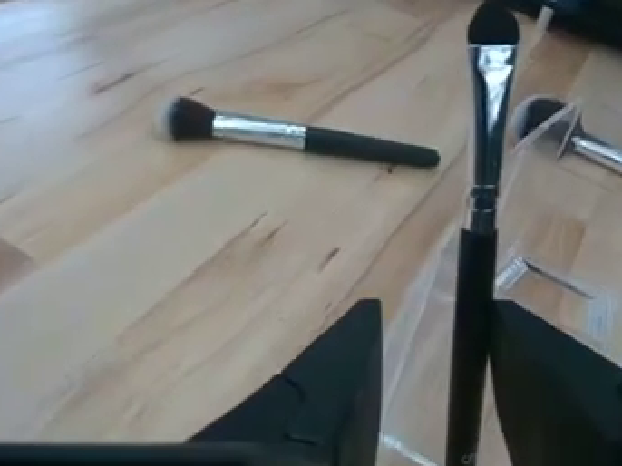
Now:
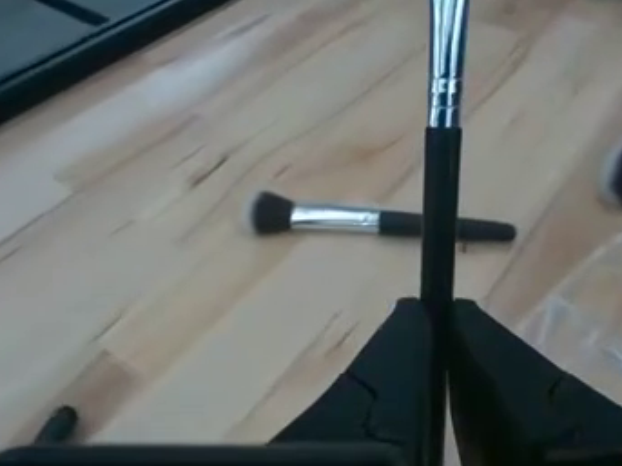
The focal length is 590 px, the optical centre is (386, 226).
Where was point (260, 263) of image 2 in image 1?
[175, 166]
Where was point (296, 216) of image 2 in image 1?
[218, 123]
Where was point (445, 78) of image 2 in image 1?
moved
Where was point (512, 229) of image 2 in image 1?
[436, 155]
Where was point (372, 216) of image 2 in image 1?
[299, 129]
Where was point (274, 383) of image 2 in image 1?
[198, 269]
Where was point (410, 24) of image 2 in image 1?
out of view
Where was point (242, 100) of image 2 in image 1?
[147, 30]
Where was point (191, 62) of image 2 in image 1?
out of view
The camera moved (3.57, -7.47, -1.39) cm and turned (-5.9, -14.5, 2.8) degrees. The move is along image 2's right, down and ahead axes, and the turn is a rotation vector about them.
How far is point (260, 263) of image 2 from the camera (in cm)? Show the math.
Match in image 1: (175, 166)
Lens distortion: small
Without the rotation = (175, 166) rotated by (5.9, 14.5, -2.8) degrees = (327, 115)
Disparity in y = 115 - 263 = -148 px
Pixels from centre = 115 - 226 = -111 px
Depth = (focal length * move down - pixels from centre * move ahead) / disparity = (590 * (-7.47) - (-111) * (-1.39)) / (-148) = (-4407.3 - 154.29) / (-148) = -4561.59 / (-148) = 30.8 cm
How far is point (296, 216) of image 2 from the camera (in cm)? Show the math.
Match in image 1: (218, 123)
Lens distortion: small
Without the rotation = (218, 123) rotated by (5.9, 14.5, -2.8) degrees = (364, 69)
Disparity in y = 69 - 216 = -147 px
Pixels from centre = 69 - 226 = -157 px
Depth = (focal length * move down - pixels from centre * move ahead) / disparity = (590 * (-7.47) - (-157) * (-1.39)) / (-147) = (-4407.3 - 218.23) / (-147) = -4625.53 / (-147) = 31.5 cm
